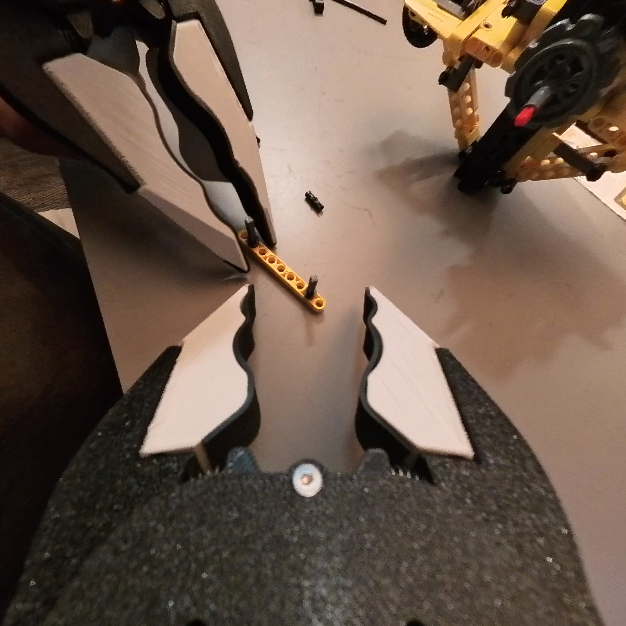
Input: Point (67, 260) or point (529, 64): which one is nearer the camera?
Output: point (529, 64)
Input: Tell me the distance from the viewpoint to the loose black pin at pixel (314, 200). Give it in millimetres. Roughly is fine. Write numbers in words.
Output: one hundred eighty-three millimetres
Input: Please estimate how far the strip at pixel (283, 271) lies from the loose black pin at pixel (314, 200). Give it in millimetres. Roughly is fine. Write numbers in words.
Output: fifty-seven millimetres
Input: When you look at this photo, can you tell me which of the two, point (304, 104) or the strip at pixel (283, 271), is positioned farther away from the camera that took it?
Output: point (304, 104)
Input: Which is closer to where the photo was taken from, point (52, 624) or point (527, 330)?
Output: point (52, 624)
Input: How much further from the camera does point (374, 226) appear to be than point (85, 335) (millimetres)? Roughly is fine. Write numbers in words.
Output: thirty-six millimetres
